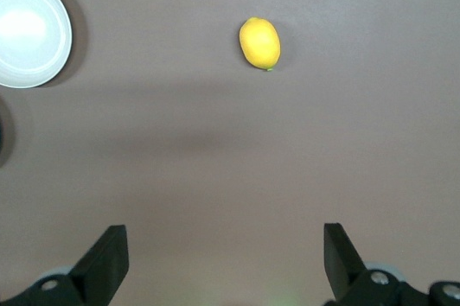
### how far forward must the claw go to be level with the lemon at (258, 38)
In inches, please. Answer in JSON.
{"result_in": 15.0}

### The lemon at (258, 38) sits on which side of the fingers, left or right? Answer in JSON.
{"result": "right"}

